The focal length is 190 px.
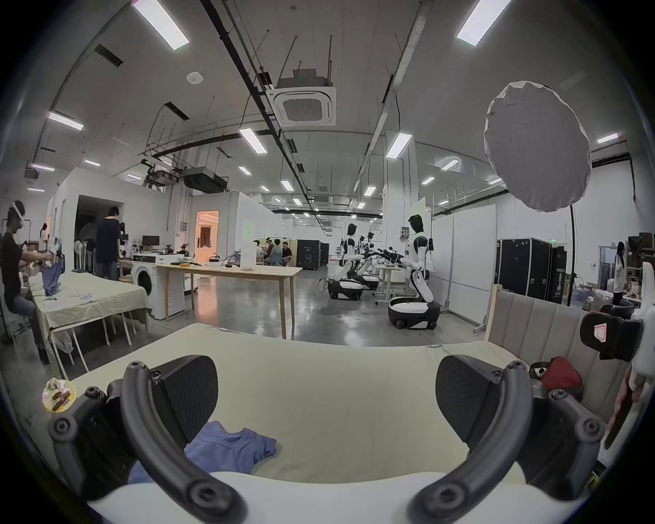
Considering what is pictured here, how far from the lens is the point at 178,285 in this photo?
2213 millimetres

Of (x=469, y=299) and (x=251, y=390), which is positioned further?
(x=469, y=299)

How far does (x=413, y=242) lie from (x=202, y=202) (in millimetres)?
7648

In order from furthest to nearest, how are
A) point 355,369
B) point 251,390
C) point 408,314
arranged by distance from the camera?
point 408,314, point 355,369, point 251,390

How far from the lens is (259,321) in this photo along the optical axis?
2521 millimetres

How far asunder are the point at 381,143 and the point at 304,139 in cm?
276.5

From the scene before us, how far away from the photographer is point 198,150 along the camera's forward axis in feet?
18.559

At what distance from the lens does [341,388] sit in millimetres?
657

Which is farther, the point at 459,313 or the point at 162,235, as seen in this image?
the point at 162,235

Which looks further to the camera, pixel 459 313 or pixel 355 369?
pixel 459 313

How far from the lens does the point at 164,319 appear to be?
1.910 meters

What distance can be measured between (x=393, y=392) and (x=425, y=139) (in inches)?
286.72

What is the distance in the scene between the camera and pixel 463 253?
2.712 meters

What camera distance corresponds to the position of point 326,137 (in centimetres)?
595.6

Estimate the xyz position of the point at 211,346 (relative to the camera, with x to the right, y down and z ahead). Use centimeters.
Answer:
(-62.0, 44.7, 85.1)

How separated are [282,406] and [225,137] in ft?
17.384

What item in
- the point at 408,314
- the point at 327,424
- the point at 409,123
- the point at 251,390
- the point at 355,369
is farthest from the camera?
the point at 409,123

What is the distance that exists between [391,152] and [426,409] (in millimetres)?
4853

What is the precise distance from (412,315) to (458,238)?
166.8 centimetres

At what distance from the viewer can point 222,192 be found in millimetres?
6420

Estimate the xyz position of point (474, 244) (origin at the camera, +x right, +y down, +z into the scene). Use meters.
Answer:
(2.262, -0.289, 2.439)

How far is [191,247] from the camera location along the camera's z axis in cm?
649.6

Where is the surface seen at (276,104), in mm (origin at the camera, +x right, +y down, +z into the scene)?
(-808, -2496, 2315)
